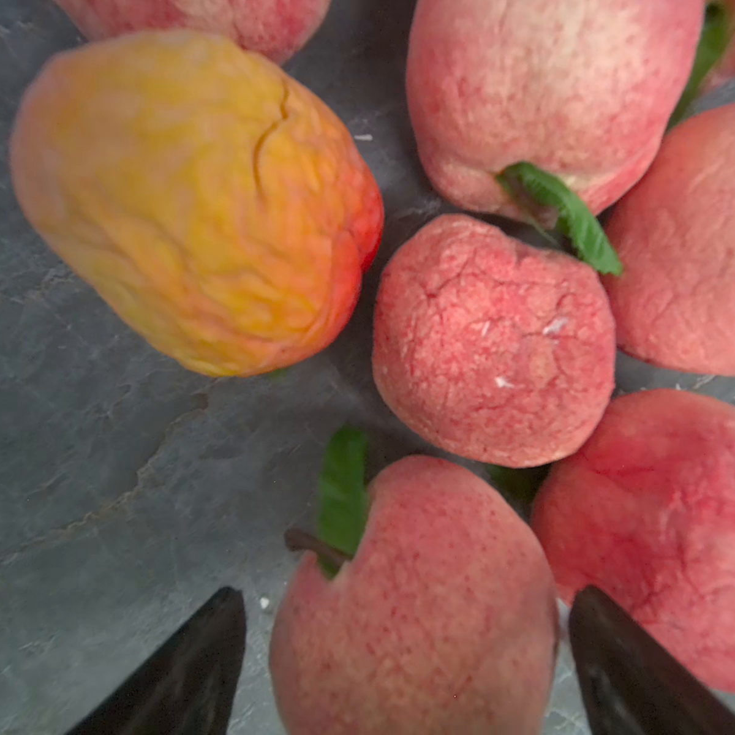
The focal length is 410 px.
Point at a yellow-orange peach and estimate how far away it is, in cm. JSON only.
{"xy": [196, 203], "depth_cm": 6.9}
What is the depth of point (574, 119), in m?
0.082
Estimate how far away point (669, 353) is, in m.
0.115
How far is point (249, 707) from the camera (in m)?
0.133
